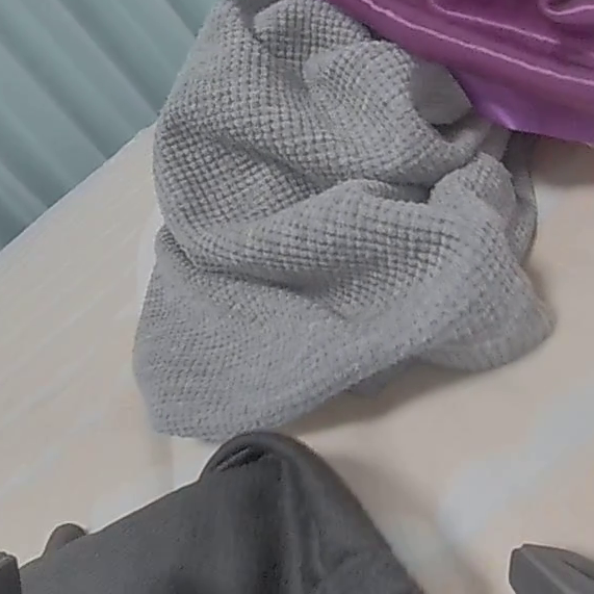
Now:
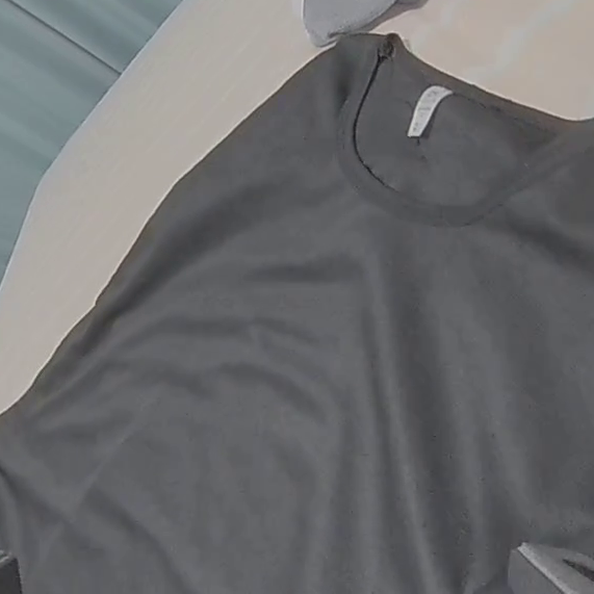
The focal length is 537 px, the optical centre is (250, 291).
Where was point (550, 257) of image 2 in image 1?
out of view
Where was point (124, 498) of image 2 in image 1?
out of view
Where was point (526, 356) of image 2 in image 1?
out of view
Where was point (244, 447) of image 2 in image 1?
out of view
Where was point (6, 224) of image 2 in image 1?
out of view
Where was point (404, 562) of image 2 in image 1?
out of view
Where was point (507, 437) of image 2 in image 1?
out of view
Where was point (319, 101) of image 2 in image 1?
out of view
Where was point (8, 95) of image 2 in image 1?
out of view
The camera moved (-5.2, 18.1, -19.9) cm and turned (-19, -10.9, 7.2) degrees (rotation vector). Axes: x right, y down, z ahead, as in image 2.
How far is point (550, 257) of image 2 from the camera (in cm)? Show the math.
Match in image 1: out of view, so can't triangulate
Estimated depth ≈ 18.0 cm
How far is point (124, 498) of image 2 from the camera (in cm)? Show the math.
Match in image 1: out of view, so can't triangulate
Estimated depth ≈ 32.2 cm
